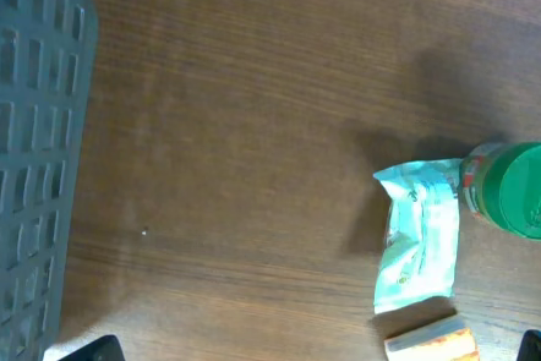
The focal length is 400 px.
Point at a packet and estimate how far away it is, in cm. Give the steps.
Pixel: (419, 182)
Endpoints: (417, 162), (418, 301)
Span in the image = sqrt((418 - 417)^2 + (301 - 162)^2) = 139 px
Real span ≈ 11.3 cm
Distance from the camera = focal length * real span / span in the image = 400 * 11.3 / 139 = 32.5 cm
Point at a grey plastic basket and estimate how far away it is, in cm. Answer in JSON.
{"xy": [11, 38], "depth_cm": 21.2}
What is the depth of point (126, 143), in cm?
32.9
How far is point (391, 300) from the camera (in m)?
0.32
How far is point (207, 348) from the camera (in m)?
0.36
